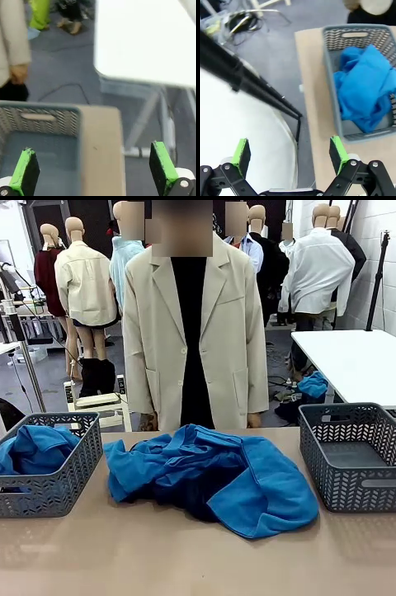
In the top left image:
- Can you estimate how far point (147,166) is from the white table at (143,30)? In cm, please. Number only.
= 98.4
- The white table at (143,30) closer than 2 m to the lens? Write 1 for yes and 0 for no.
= 1
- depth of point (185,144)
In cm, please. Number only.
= 157.7
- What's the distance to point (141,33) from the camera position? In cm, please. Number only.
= 91.0
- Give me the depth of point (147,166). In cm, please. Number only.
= 142.4
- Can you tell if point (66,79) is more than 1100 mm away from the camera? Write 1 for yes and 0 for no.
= 1
